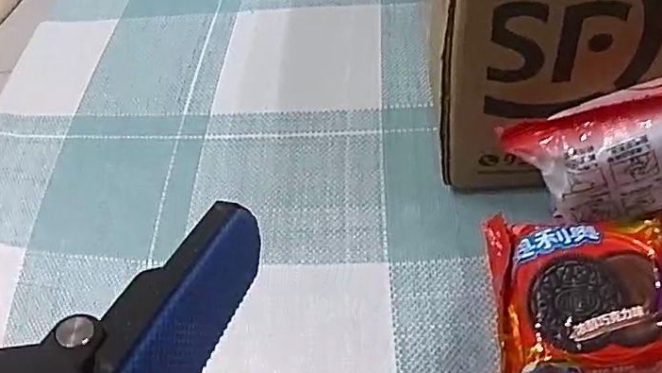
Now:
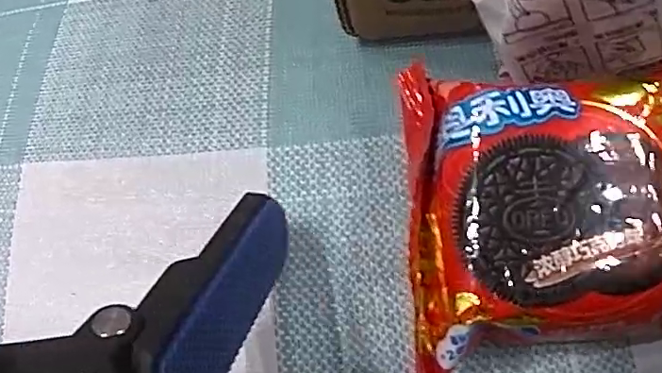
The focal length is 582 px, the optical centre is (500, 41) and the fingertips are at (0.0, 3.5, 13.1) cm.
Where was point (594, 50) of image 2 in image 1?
[620, 202]
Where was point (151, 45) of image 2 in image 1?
[287, 181]
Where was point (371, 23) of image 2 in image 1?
[465, 178]
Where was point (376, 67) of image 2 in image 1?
[466, 208]
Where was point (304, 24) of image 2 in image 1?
[410, 174]
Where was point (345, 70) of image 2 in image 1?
[444, 210]
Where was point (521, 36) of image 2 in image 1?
[574, 195]
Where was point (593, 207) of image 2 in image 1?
[609, 296]
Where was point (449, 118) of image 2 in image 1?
[520, 246]
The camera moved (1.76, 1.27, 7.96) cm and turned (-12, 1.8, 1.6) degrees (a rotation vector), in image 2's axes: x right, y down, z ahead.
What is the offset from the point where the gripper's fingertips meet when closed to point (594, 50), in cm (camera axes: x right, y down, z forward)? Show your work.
Match in image 1: (620, 202)
Lens distortion: too large to triangulate
Depth: about 14.6 cm
Right of the camera = (x - centre x) * depth / focal length = (594 - 500) * 14.6 / 582 = 2.4 cm
Down from the camera = (y - centre y) * depth / focal length = (50 - 41) * 14.6 / 582 = 0.2 cm
From the fingertips = (right, down, depth) - fingertips = (2.4, 0.2, 14.6) - (0.0, 3.5, 13.1) = (2.4, -3.3, 1.5) cm
Would the fingertips close on that exact spot? no
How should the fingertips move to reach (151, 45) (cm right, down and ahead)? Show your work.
Match in image 1: (287, 181)
Lens distortion: too large to triangulate
Depth: about 18.1 cm
Right of the camera: about -12.4 cm
Down from the camera: about 0.1 cm
From the fingertips = (right, down, depth) - fingertips = (-12.4, 0.1, 18.1) - (0.0, 3.5, 13.1) = (-12.4, -3.4, 5.0) cm
Would the fingertips close on that exact spot? no
